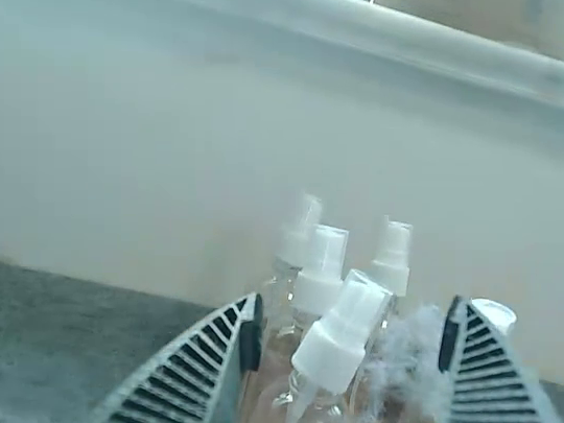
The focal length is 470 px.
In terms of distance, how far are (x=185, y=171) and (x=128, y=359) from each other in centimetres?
15.1

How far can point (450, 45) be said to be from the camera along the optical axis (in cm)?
33.0

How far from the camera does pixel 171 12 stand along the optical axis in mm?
355

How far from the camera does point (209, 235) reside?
40.5 centimetres

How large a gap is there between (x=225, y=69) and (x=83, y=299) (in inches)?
8.46

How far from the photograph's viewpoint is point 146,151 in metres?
0.386

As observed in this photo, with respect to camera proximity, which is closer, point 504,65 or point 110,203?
point 504,65

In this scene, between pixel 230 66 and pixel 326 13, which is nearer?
pixel 326 13

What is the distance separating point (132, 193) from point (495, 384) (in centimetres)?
34.9

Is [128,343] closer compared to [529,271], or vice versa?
[128,343]

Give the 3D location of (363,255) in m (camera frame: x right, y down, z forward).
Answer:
(0.072, 0.038, 0.407)

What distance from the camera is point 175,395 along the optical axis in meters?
0.096

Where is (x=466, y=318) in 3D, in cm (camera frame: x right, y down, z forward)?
(4.6, 2.7, 11.6)

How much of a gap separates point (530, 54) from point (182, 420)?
0.343 m

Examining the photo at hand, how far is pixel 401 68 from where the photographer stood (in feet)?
1.190

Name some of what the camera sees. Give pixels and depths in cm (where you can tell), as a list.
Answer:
- capped bottles (337,330)
- box (499,5): 37.2 cm

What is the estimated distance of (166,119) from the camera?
14.89 inches

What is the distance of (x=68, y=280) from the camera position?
409mm
